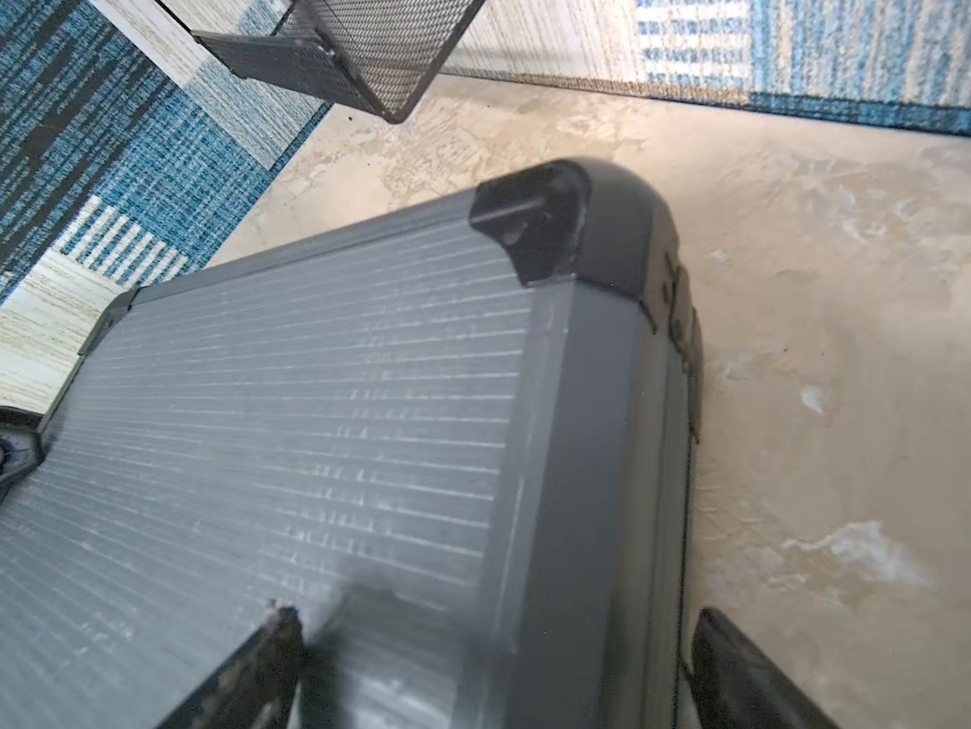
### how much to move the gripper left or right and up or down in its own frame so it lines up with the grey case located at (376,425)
left: 0.03 metres and up: 0.02 metres

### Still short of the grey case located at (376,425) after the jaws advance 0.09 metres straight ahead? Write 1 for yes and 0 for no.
0

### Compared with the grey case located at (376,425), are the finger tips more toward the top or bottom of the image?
bottom

